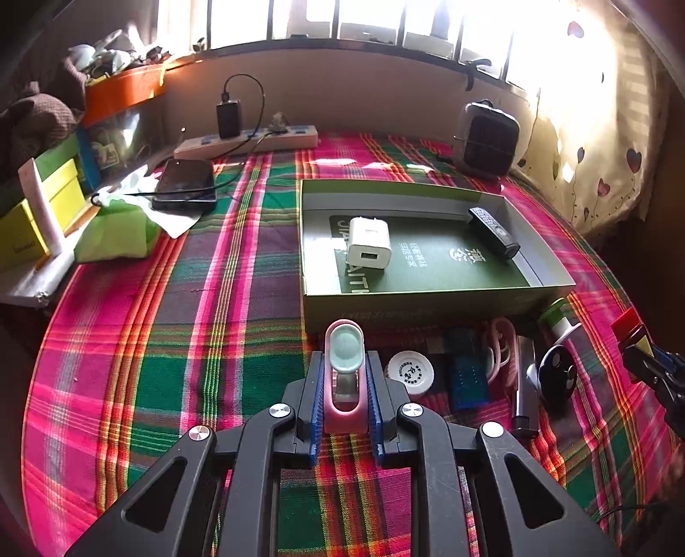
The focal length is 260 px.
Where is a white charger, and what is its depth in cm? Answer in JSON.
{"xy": [369, 248], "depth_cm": 19.4}
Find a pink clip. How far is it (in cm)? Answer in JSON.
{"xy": [353, 420], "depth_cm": 9.3}
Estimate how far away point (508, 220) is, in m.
0.261
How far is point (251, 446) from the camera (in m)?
0.060
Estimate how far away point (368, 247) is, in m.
0.194
